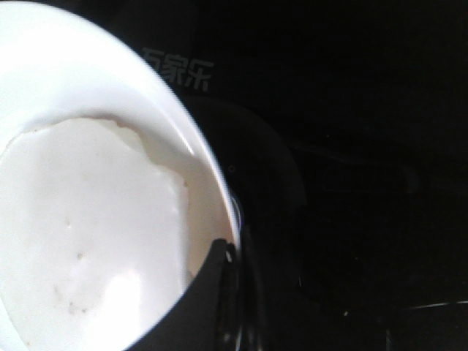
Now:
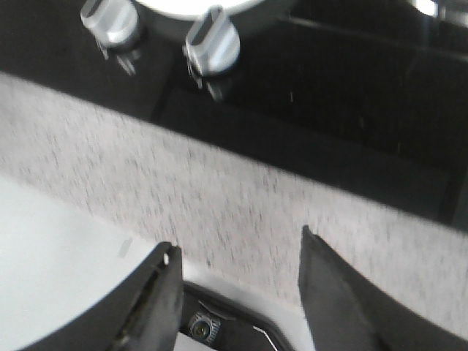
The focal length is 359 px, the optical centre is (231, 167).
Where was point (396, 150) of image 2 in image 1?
out of view
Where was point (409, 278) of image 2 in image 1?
out of view
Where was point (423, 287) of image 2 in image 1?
out of view
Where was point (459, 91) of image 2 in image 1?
out of view
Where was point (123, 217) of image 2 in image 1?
out of view
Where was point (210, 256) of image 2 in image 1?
out of view
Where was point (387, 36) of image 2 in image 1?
out of view
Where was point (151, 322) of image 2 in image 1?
on the gripper
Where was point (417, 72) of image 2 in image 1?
out of view
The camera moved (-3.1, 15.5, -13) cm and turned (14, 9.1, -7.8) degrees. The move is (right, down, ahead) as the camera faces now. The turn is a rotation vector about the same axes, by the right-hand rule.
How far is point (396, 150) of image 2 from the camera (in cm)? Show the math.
In image 1: out of view, so can't triangulate
Depth ~ 24.8 cm
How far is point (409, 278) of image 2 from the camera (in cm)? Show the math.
In image 1: out of view, so can't triangulate
Depth ~ 22.6 cm
